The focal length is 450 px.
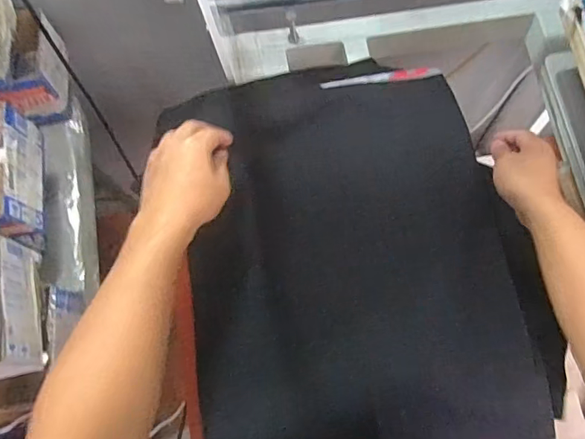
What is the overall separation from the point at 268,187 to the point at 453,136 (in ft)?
0.810

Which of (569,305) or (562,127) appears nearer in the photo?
(569,305)

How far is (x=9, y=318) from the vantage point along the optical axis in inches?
21.44

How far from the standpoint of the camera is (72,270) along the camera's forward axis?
28.20 inches

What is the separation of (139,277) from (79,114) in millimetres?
527

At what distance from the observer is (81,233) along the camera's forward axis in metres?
0.746

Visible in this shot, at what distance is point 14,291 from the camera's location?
1.859 ft

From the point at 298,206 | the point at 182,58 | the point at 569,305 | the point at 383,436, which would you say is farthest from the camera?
the point at 182,58

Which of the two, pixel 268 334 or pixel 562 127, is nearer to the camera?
pixel 268 334

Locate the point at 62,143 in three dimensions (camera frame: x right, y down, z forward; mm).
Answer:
(-363, -116, 788)

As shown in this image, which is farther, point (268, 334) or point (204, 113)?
point (204, 113)

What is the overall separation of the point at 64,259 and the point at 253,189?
0.348 m

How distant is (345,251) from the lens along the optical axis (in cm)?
53.6

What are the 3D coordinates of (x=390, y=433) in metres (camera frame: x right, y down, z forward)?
(0.111, 0.244, 0.473)

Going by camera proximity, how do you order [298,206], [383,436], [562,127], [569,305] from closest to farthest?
[569,305] < [383,436] < [298,206] < [562,127]

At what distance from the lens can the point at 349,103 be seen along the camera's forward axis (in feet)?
1.932

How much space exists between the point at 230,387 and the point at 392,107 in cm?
40.3

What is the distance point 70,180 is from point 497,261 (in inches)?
25.94

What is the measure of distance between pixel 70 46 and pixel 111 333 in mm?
664

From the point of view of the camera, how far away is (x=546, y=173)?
0.453m

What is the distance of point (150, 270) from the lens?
403mm

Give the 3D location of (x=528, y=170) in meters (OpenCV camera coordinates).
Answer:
(0.255, -0.052, 0.463)

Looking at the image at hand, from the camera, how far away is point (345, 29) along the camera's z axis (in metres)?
0.780
